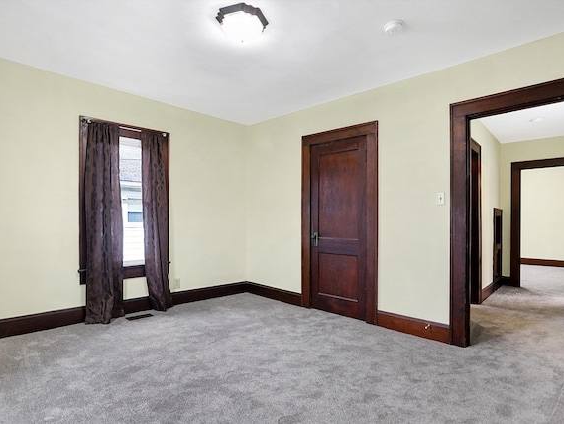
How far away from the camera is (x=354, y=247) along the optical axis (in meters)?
3.96

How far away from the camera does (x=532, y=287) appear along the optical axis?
587 centimetres

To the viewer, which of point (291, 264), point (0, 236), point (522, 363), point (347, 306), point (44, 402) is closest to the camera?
point (44, 402)

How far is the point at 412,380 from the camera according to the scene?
2.39 m

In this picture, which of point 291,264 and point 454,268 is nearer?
point 454,268

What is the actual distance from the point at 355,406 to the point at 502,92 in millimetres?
2814

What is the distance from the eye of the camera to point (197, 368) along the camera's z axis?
2576 mm

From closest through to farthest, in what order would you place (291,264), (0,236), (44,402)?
1. (44,402)
2. (0,236)
3. (291,264)

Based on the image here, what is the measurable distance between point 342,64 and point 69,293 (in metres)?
3.72

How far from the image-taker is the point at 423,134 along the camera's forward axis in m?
3.39

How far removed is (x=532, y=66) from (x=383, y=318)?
8.84ft

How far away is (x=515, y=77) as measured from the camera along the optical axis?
9.33 ft

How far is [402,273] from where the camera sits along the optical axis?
3506 millimetres

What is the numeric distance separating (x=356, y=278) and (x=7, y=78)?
13.7ft

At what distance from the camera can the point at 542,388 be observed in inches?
89.6

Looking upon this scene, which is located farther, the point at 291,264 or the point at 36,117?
the point at 291,264

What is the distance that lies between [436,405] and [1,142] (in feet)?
14.1

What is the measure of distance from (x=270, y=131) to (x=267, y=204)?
1.10 m

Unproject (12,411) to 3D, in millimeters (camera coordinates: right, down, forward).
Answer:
(-1597, 1180, 1983)

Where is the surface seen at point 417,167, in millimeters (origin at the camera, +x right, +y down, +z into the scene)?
(1400, -460, 3427)

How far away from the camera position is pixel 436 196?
3.28 m

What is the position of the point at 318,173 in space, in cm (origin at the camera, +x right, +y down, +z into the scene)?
(48, -51, 437)

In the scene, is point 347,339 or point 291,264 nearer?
point 347,339
